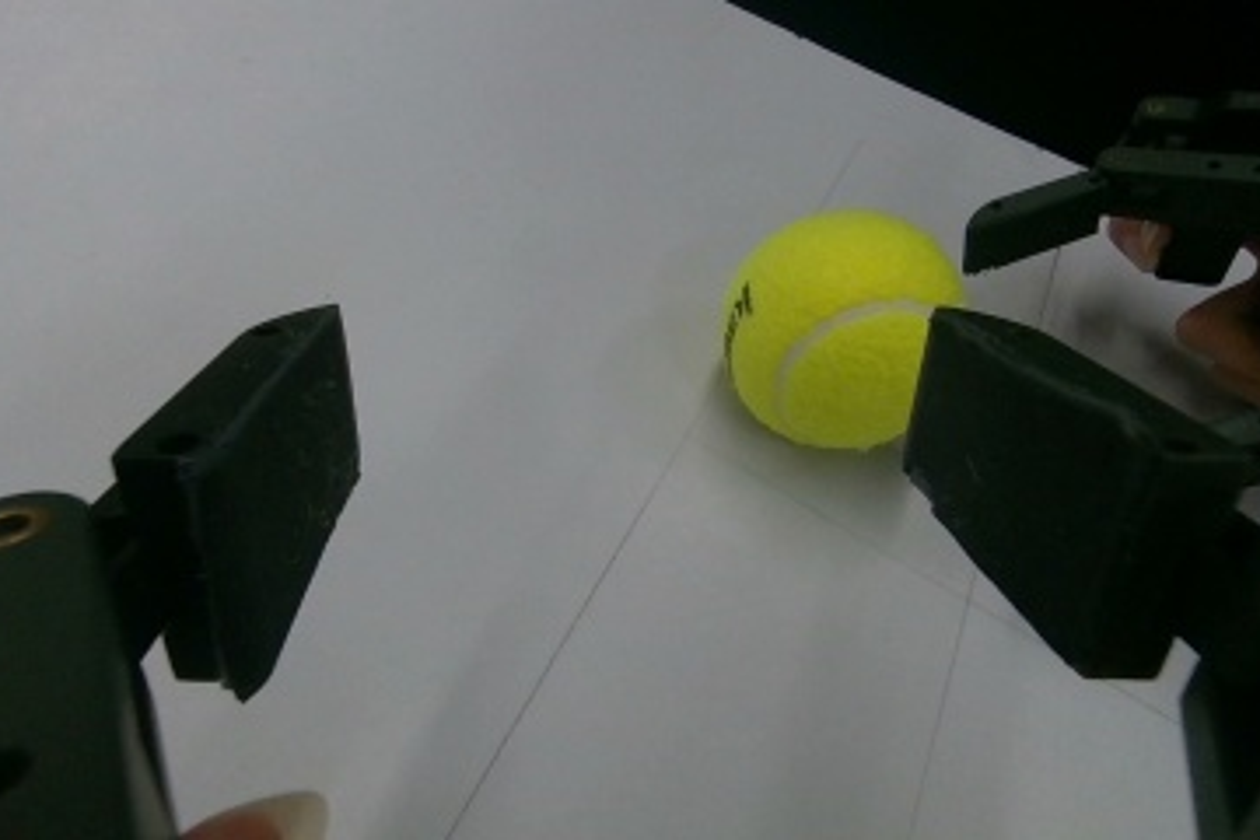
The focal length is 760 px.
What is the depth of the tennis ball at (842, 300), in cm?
19.8
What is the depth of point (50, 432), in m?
0.19
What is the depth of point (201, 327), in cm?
21.4
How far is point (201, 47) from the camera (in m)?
0.28
